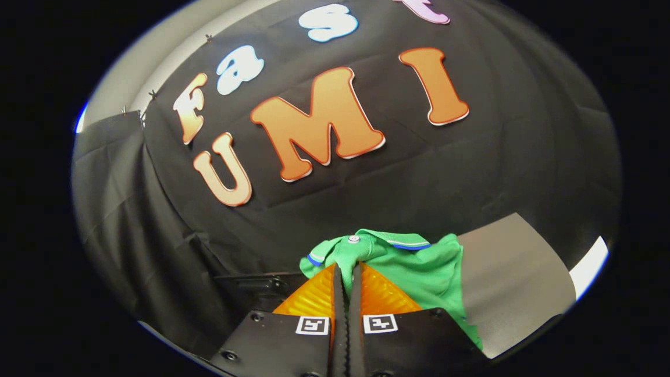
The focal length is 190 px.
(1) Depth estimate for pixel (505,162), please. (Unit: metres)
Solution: It's roughly 0.441 metres from the lens.
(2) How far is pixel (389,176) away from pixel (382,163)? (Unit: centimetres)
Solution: About 5.3 centimetres.
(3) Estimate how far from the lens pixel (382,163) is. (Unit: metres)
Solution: Depth: 0.538 metres.
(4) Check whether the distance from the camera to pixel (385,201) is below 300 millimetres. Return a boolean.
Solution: false
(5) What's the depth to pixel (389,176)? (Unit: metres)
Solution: I'd say 0.551 metres.
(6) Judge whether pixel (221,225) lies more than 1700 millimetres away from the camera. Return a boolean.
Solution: false
